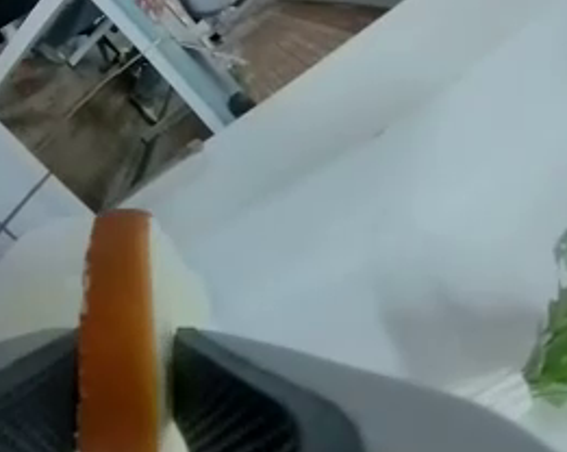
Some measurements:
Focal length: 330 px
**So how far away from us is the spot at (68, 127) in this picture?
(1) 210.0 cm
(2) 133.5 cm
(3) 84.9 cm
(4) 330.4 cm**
2

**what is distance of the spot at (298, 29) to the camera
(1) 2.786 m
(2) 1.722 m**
2

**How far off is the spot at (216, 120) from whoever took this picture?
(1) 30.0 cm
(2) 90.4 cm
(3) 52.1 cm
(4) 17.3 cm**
2

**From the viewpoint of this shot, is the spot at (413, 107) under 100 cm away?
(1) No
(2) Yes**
2

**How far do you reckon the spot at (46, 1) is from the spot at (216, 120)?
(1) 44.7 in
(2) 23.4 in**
2

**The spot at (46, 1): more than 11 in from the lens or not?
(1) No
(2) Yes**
2

